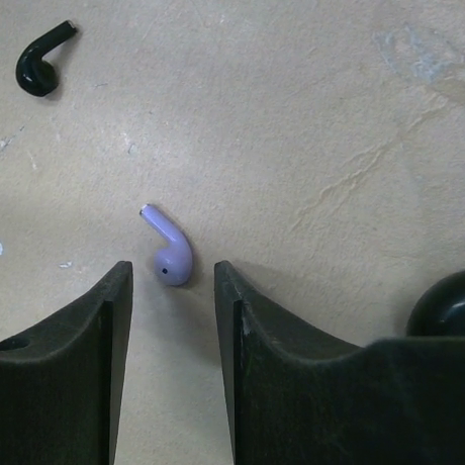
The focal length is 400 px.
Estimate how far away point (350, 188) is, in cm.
13.6
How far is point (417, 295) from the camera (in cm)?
13.3
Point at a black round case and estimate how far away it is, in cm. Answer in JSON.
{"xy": [455, 304], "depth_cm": 11.5}
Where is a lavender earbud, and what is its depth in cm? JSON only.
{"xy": [172, 252], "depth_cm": 15.4}
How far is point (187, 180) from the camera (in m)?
0.154
